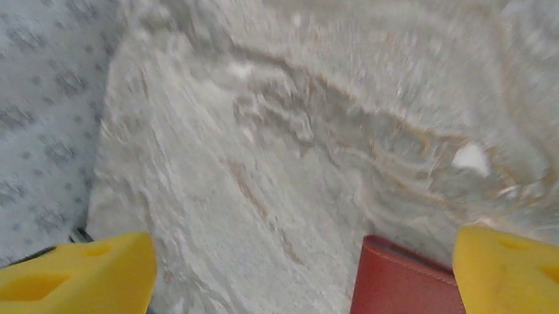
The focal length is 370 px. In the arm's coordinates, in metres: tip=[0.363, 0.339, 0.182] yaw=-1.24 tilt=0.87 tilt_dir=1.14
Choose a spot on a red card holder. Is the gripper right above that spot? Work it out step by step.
Red card holder: pixel (405, 291)
Going straight down, the gripper lands at: (487, 187)
Gap right in the image ≈ -0.048 m
Gap up in the image ≈ -0.065 m
Image right, in the arm's axes = (cos(yaw), sin(yaw)) = (cos(-1.24), sin(-1.24)) = (0.325, -0.946)
Image up, in the arm's axes = (-sin(yaw), cos(yaw)) = (0.946, 0.325)
Move = gap right × image right + gap up × image up = -0.048 × (0.325, -0.946) + (-0.065) × (0.946, 0.325) = (-0.077, 0.024) m
Target = tip + move = (0.363, 0.339) + (-0.077, 0.024) = (0.286, 0.363) m
Distance to move = √((-0.077)² + 0.024²) = 0.081 m
Lined up (within 0.02 m)? 0.081 ≥ 0.02, so no
